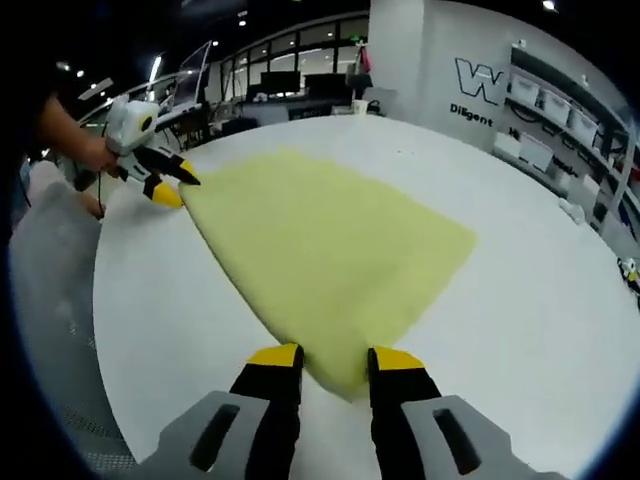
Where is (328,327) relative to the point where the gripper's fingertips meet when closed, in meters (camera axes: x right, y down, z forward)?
(-0.013, -0.006, 0.002)

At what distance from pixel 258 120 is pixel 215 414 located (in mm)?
2671

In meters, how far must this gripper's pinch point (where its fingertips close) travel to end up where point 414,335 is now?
0.045

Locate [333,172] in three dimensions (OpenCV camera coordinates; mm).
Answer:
(2, -117, 304)

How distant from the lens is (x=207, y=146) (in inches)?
18.57

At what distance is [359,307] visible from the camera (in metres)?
0.142

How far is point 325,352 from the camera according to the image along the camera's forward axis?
0.117 meters

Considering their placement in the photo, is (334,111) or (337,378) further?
(334,111)

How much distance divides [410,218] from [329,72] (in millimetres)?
4067

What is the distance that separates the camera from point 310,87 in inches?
114.07

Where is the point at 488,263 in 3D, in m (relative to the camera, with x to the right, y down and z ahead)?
(0.168, 0.014, 0.182)

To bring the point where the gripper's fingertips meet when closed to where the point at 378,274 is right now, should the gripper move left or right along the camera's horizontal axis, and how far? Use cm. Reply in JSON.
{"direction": "right", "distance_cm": 2.5}

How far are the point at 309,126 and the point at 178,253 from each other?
591 mm

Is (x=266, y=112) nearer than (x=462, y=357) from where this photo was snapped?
No

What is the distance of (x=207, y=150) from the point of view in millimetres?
438

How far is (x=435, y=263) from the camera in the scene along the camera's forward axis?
17.7 cm

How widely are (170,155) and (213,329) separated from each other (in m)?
0.292

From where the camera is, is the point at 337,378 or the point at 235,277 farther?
the point at 235,277

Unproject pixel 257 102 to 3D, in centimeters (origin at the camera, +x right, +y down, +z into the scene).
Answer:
(-88.7, -176.1, 196.2)

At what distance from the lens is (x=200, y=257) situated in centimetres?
17.1

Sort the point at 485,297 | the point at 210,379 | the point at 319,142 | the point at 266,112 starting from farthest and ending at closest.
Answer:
the point at 266,112, the point at 319,142, the point at 485,297, the point at 210,379

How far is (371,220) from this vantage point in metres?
0.217

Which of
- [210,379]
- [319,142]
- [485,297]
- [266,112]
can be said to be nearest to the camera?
[210,379]

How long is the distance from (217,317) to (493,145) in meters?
2.129

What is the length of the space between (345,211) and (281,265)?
0.097m

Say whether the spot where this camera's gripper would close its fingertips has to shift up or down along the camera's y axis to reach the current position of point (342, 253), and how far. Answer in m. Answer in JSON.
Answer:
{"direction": "up", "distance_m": 0.052}

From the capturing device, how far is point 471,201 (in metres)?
0.284
